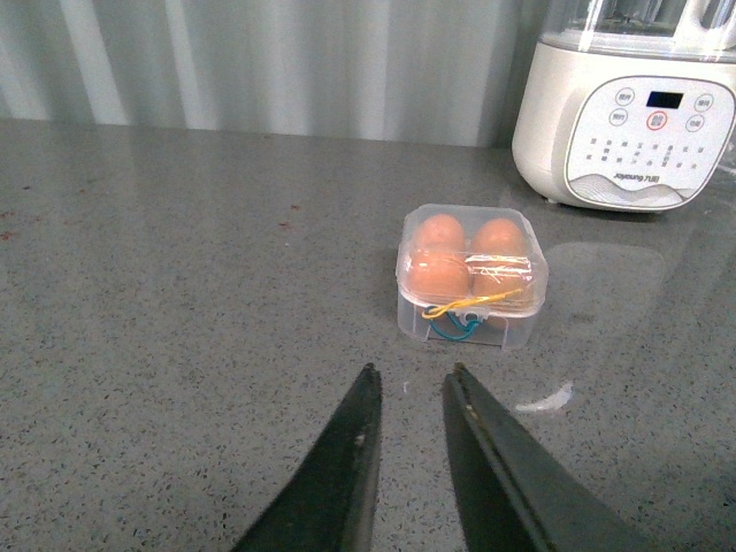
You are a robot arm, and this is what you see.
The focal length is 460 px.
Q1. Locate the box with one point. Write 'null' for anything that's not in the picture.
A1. (472,275)

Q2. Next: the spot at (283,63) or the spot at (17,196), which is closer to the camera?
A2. the spot at (17,196)

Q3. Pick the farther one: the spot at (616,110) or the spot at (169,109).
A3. the spot at (169,109)

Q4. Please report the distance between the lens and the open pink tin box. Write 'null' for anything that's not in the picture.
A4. null

